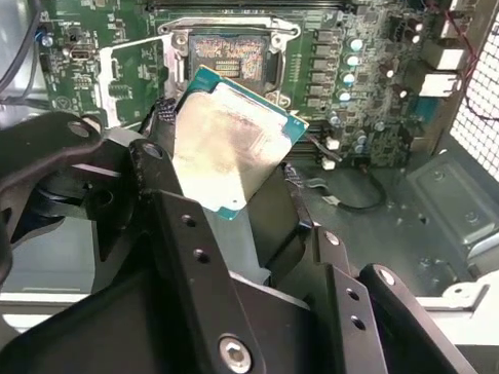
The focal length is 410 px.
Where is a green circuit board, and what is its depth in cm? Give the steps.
Pixel: (325, 79)
Endpoints: (41, 49), (420, 49)
Apparent size = 420 − 41 = 379 px
True size ≈ 28.2 cm
Depth = focal length × true size / apparent size = 410 × 28.2 / 379 = 30.5 cm
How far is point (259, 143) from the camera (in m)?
0.14
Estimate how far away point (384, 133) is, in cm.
34.1
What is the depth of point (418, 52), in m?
0.30
